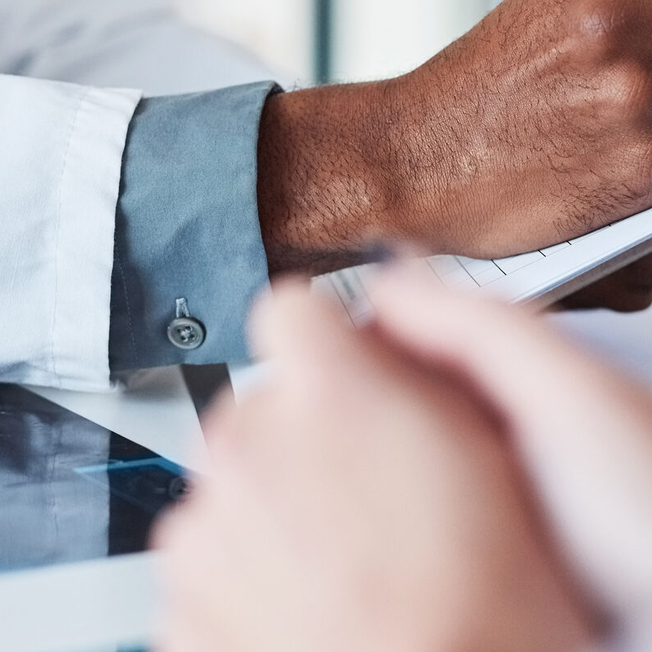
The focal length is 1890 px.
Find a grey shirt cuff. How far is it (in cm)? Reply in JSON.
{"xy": [188, 229], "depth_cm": 64.4}
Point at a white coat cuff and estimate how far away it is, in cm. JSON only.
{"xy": [86, 237], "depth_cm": 64.0}
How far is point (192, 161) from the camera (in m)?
0.646
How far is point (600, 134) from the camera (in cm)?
62.1
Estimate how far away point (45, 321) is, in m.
0.639
